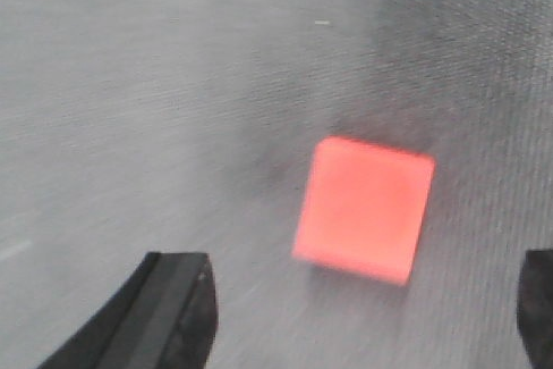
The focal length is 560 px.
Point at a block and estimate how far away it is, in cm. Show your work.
Position in the image: (363, 209)
Opposite edges: (305, 195), (422, 222)
Size in pixels = √((422 − 305)² + (222 − 195)²) = 120 px
Actual size ≈ 3.5 cm
Distance = focal length × actual size / size in pixels = 560 × 3.5 / 120 = 16.3 cm
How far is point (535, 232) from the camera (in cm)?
18.4
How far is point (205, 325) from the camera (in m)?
0.108
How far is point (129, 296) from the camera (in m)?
0.098
